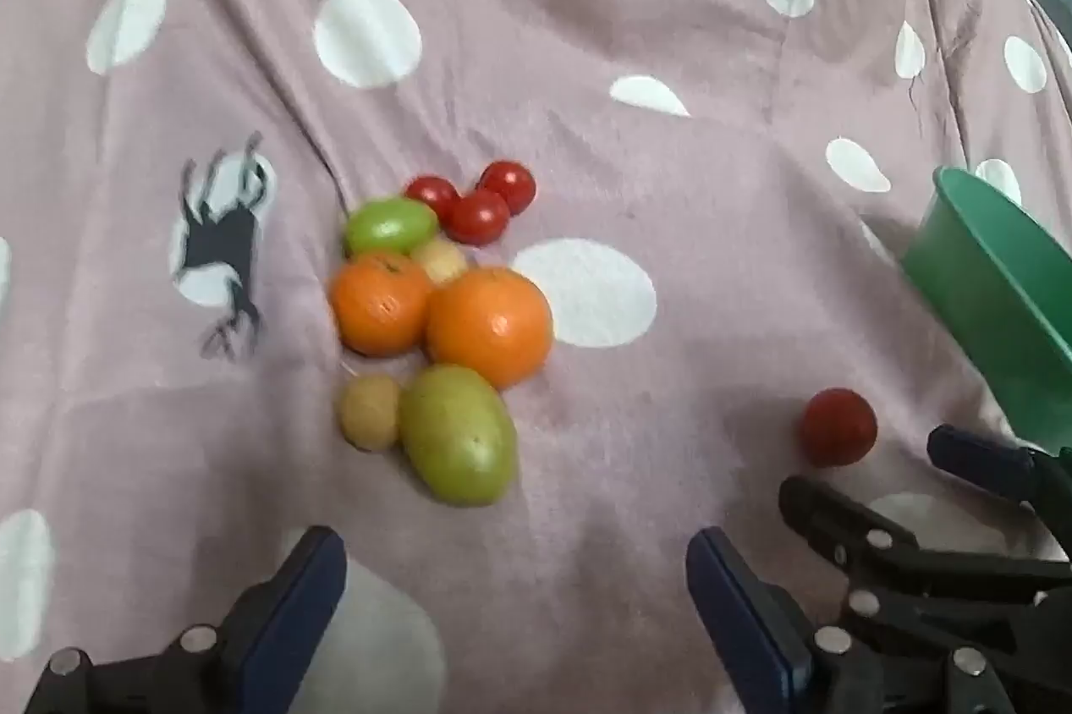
Prompt: Placing ten identical items end to end, which would make the longer row: ten of the yellow fruit at [367, 407] or the green fruit at [457, 430]?
(1) the green fruit
(2) the yellow fruit
Response: (1) the green fruit

Prompt: Consider two claims. First: the yellow fruit at [367, 407] is farther from the lens than the red fruit at [508, 178]. Second: the red fruit at [508, 178] is farther from the lens than the yellow fruit at [367, 407]. Which one is correct, the second claim or the first claim?
(1) the second claim
(2) the first claim
Response: (1) the second claim

